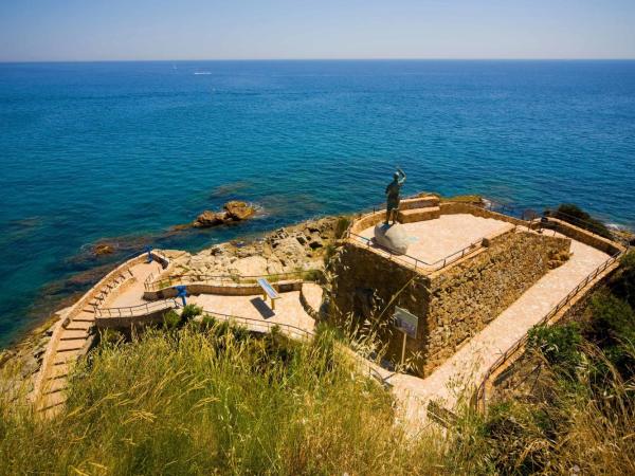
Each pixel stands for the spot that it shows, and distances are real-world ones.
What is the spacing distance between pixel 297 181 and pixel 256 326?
32895mm

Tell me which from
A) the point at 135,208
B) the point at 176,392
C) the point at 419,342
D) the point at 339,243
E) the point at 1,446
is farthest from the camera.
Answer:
the point at 135,208

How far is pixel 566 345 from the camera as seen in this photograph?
419 inches

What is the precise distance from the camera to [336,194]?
4338cm

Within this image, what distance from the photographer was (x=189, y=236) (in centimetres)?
3466

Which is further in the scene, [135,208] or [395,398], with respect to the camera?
[135,208]

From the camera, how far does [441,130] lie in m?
72.2

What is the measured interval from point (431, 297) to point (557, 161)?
51.8 m

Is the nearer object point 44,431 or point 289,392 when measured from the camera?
point 44,431

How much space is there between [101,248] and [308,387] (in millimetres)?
32467

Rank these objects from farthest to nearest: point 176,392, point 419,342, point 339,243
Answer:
point 339,243 > point 419,342 > point 176,392

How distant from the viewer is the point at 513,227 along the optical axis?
1559cm

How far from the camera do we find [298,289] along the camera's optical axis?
1981 cm

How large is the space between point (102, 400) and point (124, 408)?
39 centimetres

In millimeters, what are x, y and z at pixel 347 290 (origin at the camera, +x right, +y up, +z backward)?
(1198, -2082, -15500)

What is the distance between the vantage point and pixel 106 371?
4914 millimetres

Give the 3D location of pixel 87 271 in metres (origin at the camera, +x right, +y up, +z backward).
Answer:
(-17.37, -2.52, -29.44)

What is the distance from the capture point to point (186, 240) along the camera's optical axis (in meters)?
33.9

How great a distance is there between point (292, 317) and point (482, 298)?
316 inches

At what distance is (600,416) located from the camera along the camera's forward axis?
4.25 metres

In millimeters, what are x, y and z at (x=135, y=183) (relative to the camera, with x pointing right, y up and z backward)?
(-21766, 6536, -46781)

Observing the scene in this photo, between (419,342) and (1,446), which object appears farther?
(419,342)

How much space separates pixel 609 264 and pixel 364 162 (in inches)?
1522
